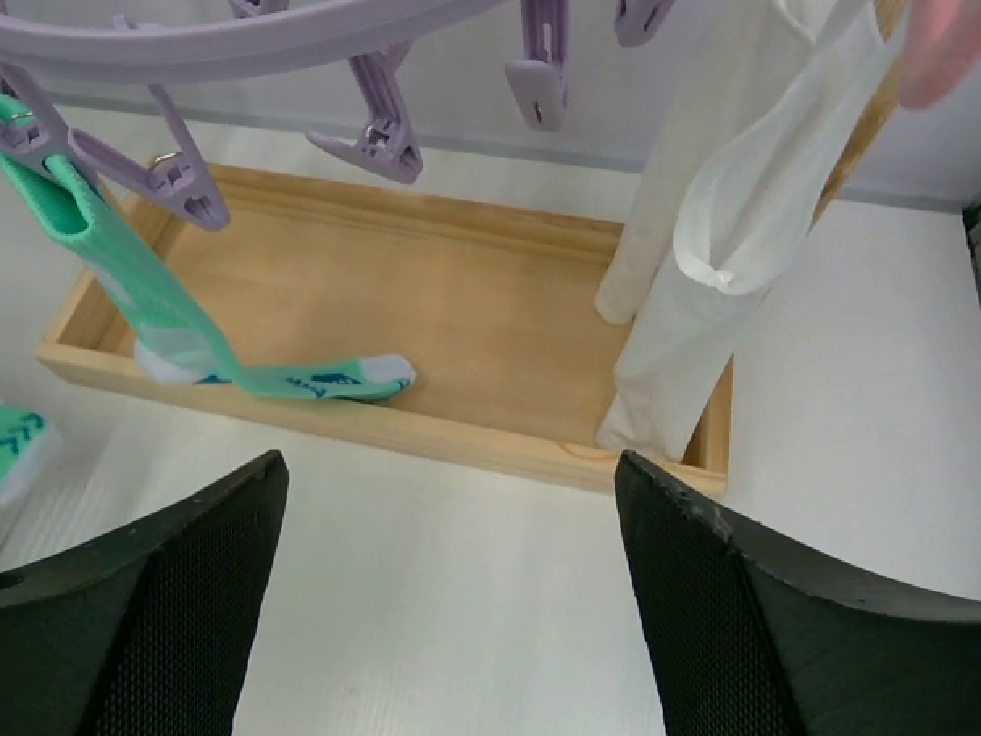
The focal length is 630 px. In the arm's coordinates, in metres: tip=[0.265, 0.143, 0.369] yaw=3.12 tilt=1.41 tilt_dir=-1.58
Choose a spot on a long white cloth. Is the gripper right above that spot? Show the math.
Long white cloth: at (749, 197)
Spot straight below the gripper: (476, 654)
Error right in the image ≈ 0.105 m
Error up in the image ≈ 0.112 m
Image right, in the arm's axes = (cos(yaw), sin(yaw)) = (cos(3.12), sin(3.12)) = (-1.000, 0.022)
Image up, in the arm's axes = (-sin(yaw), cos(yaw)) = (-0.022, -1.000)
Move = error right × image right + error up × image up = 0.105 × (-1.000, 0.022) + 0.112 × (-0.022, -1.000) = (-0.107, -0.110) m
New position = tip + move = (0.265, 0.143) + (-0.107, -0.110) = (0.158, 0.033) m
Distance to move = √((-0.107)² + (-0.110)²) = 0.153 m
Lined up (within 0.02 m)? 0.153 ≥ 0.02, so no
